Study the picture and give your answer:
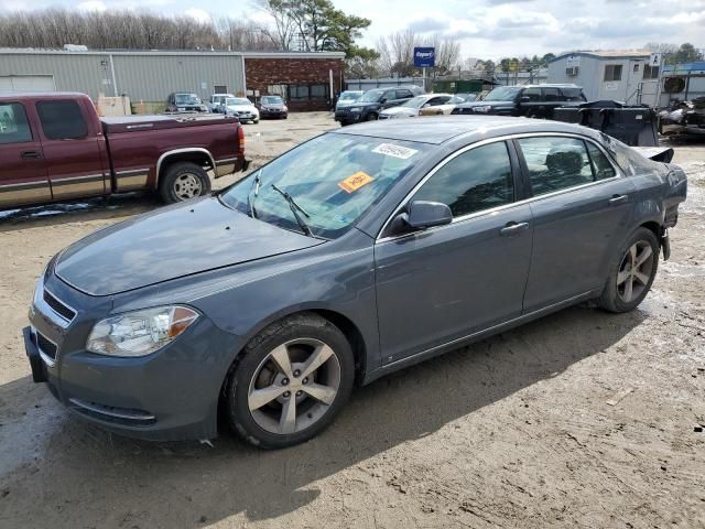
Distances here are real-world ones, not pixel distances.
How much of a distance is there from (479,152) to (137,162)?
247 inches

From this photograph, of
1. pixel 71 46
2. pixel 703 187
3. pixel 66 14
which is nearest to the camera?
pixel 703 187

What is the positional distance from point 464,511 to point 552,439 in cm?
79

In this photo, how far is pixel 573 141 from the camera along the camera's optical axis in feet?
13.7

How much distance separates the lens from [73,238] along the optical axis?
23.7 feet

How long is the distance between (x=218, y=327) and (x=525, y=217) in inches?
82.1

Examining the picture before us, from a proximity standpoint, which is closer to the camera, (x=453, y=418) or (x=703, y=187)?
(x=453, y=418)

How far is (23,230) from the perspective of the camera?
7.62m

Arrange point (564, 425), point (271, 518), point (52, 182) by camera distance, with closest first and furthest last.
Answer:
point (271, 518)
point (564, 425)
point (52, 182)

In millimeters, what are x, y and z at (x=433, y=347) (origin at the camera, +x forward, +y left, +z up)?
(3408, -483, -496)

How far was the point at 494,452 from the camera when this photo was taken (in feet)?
9.78

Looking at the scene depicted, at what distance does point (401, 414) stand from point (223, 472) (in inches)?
41.5

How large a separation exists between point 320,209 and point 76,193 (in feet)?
19.7

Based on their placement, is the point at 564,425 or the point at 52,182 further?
the point at 52,182

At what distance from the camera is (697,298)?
4980mm

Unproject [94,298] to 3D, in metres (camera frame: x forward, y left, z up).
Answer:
(2.68, 1.21, -0.16)

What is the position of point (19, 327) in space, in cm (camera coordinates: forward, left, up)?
(450, 263, -50)

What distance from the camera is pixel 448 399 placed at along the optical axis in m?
3.46

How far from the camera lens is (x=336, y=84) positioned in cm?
4744

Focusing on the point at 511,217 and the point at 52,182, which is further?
the point at 52,182

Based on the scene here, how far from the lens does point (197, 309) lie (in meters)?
2.61

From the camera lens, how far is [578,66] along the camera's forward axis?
28047 millimetres

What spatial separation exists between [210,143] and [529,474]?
7.37 metres
